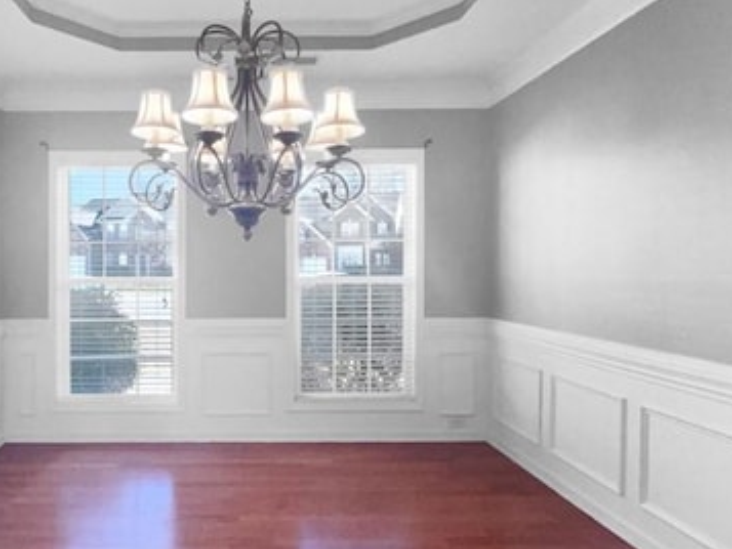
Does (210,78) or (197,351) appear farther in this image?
(197,351)

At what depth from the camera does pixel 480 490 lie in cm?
396

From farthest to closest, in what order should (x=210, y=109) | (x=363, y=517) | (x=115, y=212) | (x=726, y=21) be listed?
(x=115, y=212), (x=363, y=517), (x=726, y=21), (x=210, y=109)

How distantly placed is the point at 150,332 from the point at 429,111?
8.63ft

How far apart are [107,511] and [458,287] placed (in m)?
2.96

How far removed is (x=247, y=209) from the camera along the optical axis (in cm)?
262

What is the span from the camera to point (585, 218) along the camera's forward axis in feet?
12.4

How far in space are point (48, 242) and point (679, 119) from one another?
12.9 feet

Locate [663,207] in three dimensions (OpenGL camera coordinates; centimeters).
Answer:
(124, 28, -315)

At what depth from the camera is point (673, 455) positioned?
3.03 meters

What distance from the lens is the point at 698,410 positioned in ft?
9.48

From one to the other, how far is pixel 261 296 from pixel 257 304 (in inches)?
2.7

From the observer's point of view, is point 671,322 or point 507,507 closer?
point 671,322

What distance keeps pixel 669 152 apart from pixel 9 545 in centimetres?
340

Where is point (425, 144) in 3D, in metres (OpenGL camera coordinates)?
(0.40, 0.94, -5.07)

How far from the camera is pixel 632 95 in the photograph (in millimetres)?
3383

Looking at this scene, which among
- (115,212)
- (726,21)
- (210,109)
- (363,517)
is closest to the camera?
(210,109)

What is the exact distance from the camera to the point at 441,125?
5106mm

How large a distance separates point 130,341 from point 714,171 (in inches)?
147

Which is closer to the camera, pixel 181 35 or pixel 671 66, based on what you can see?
pixel 671 66

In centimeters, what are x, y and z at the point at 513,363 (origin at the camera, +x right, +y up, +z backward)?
(95, -61, -467)

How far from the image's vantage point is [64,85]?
4.53 meters

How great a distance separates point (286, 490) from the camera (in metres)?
3.77
